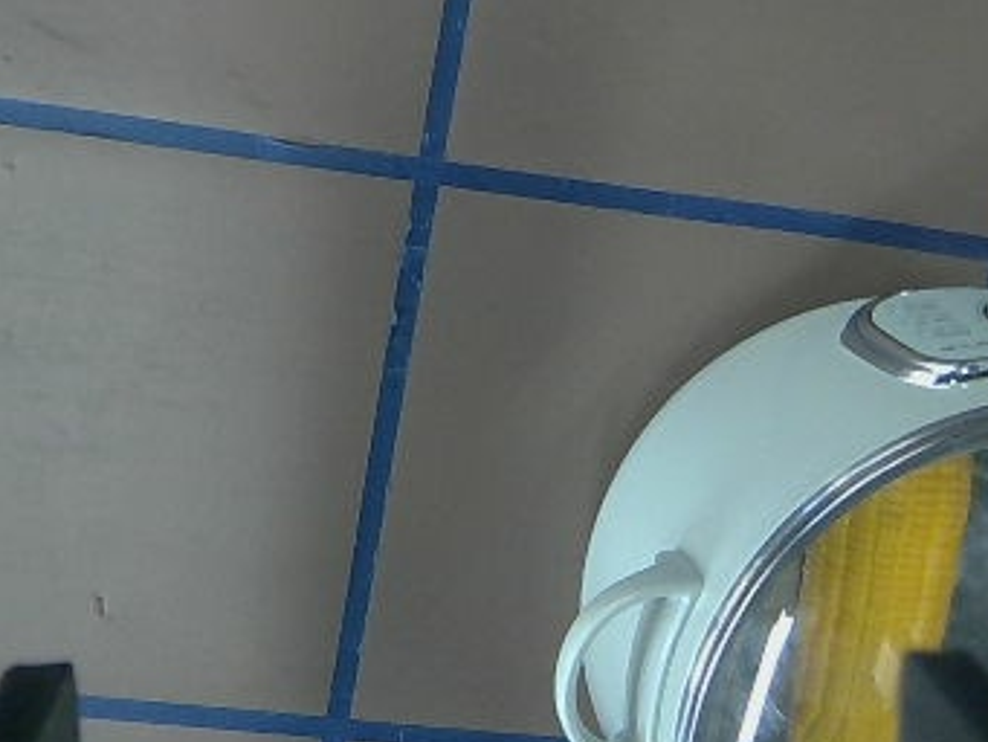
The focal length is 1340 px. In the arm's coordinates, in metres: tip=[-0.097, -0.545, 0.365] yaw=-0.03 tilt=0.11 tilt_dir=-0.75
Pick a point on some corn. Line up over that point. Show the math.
Corn: at (882, 566)
Where the gripper would land: (328, 190)
Offset right in the image ≈ 0.188 m
Offset up in the image ≈ -0.121 m
Image right, in the arm's axes = (cos(yaw), sin(yaw)) = (cos(-0.03), sin(-0.03)) = (1.000, -0.030)
Image up, in the arm's axes = (-sin(yaw), cos(yaw)) = (0.030, 1.000)
Move = offset right * image right + offset up * image up = 0.188 * (1.000, -0.030) + (-0.121) * (0.030, 1.000) = (0.184, -0.127) m
Goal = tip + move = (-0.097, -0.545) + (0.184, -0.127) = (0.087, -0.672) m
Distance to move = sqrt(0.184^2 + (-0.127)^2) = 0.224 m
Lined up before the move (within 0.02 m)? 0.224 >= 0.02, so no
